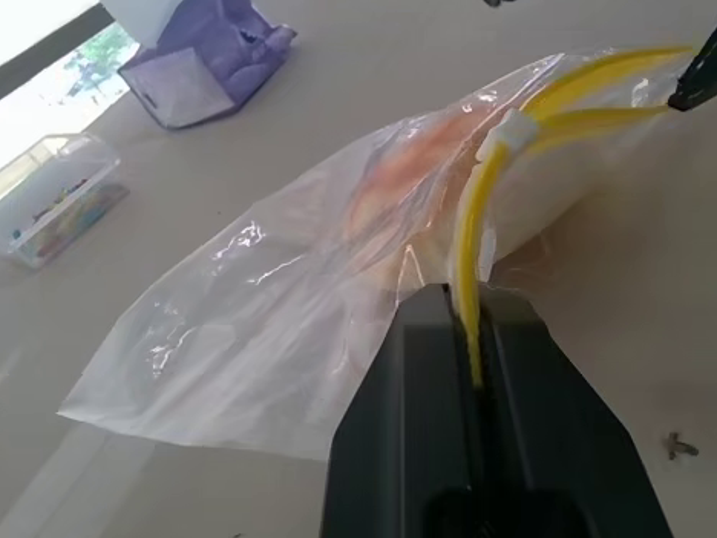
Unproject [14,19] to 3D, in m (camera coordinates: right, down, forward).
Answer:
(-0.408, -0.298, 0.731)

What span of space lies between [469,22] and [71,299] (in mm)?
302

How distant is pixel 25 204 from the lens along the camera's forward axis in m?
0.46

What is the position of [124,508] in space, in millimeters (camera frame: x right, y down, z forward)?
(-79, 82, 211)

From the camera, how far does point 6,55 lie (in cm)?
72.6

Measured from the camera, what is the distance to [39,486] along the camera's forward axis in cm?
24.3

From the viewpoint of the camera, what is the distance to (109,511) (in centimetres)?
21.4

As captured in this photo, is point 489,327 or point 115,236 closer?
point 489,327

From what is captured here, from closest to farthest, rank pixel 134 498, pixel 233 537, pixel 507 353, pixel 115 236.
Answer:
pixel 507 353 → pixel 233 537 → pixel 134 498 → pixel 115 236

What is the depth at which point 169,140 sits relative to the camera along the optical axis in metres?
0.50

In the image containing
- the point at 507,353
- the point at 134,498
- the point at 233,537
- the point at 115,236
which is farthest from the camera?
the point at 115,236

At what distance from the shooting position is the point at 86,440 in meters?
0.25

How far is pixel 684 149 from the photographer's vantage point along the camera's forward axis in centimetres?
20.7

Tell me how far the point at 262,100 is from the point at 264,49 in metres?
0.05

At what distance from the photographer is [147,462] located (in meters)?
0.22

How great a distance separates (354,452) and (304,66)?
1.498ft

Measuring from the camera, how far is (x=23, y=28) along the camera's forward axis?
73.8 centimetres

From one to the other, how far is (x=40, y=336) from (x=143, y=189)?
141mm

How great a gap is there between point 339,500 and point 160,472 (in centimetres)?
17.3

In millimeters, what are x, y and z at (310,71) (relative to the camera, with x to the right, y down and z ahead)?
(-37, -154, 470)

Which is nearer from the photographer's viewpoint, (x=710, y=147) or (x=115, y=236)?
(x=710, y=147)
